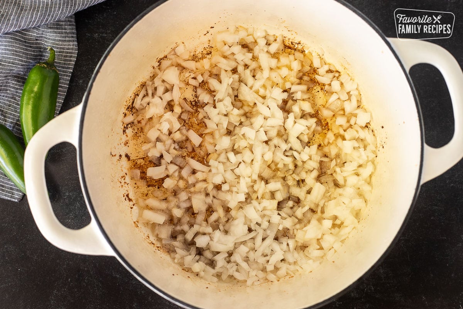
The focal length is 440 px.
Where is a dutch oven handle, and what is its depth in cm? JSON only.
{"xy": [41, 193], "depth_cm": 32.7}
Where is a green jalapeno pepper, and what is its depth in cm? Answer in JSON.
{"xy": [39, 97], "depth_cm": 39.1}
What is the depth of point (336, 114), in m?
0.409
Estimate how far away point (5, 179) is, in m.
0.415
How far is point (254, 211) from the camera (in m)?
0.391
